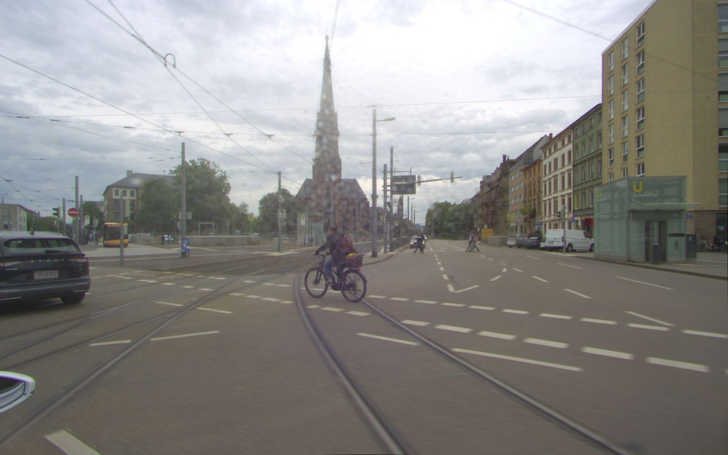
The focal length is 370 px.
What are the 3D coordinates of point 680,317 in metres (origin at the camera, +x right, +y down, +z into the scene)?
(5.65, 1.42, 6.65)

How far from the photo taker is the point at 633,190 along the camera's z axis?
19067mm

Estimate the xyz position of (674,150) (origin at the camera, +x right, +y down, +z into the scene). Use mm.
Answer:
(27041, -7005, 32443)

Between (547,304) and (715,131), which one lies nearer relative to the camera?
(547,304)

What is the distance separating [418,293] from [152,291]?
7152 millimetres

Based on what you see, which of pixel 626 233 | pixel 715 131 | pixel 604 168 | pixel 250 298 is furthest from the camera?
pixel 604 168

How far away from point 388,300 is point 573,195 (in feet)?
181

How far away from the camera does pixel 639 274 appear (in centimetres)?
1418

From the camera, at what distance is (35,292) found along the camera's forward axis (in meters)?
6.98

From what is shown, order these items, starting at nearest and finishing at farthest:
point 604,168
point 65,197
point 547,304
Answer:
point 547,304 < point 65,197 < point 604,168

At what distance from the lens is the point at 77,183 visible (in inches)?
1483

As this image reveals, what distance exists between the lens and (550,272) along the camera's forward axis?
47.2 feet

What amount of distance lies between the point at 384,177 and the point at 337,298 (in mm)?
22359

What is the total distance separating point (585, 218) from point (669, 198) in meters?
34.4

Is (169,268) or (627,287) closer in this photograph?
(627,287)

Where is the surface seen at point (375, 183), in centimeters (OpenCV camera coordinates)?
(69, -311, 2364)

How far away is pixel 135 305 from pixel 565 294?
32.7ft

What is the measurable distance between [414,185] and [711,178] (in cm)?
2375

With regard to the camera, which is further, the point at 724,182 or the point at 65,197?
the point at 724,182

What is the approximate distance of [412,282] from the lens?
11.9 m

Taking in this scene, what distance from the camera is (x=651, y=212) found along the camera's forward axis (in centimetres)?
1894

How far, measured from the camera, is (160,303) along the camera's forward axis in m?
8.21

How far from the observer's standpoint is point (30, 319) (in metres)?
6.67
